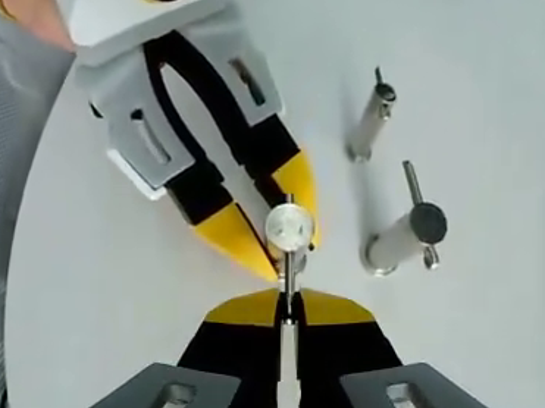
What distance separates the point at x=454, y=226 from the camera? ~18.7 centimeters
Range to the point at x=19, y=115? ~20.8 centimeters
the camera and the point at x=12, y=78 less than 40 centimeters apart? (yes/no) Yes
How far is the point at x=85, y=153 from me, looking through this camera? ~20.1 centimeters
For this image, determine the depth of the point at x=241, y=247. ~13.4 centimeters
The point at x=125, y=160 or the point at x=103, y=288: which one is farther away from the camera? The point at x=103, y=288
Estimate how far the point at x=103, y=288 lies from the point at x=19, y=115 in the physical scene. ~18.6 centimeters
